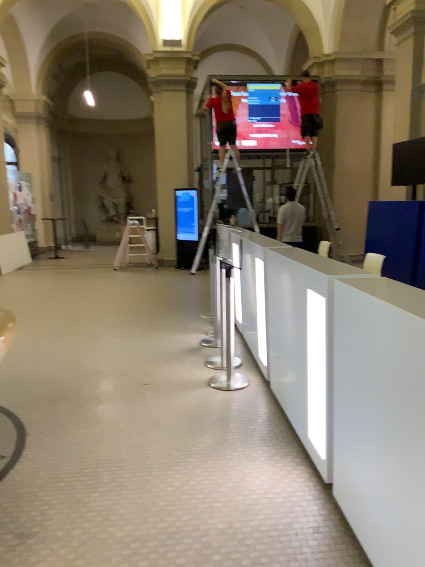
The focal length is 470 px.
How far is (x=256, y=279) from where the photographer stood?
391 cm

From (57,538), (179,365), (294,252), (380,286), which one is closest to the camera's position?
(380,286)

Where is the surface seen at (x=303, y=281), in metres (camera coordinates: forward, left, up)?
(2.54, -0.49, 0.00)

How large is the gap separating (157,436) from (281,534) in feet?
3.71

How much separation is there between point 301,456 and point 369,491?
3.19 ft

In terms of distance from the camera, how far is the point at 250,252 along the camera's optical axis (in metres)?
4.07

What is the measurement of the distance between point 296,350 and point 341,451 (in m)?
0.75

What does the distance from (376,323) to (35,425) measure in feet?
8.20

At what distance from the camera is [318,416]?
2439 mm

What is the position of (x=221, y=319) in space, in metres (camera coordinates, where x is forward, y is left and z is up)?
(4.27, -0.07, -0.34)

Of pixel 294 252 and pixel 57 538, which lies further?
pixel 294 252

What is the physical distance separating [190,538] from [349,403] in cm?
95

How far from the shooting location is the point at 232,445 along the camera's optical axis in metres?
2.93

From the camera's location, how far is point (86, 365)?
14.2 feet

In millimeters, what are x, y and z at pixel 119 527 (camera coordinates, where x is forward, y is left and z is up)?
(2209, 442, -1154)

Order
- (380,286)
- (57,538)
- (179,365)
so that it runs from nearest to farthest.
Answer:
(380,286)
(57,538)
(179,365)

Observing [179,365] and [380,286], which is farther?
[179,365]

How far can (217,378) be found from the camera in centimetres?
401

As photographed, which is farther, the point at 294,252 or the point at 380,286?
the point at 294,252

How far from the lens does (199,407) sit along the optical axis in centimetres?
347

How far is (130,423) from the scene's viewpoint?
3225 millimetres

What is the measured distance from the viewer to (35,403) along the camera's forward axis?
3535 millimetres

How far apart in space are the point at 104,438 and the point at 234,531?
1.18 metres
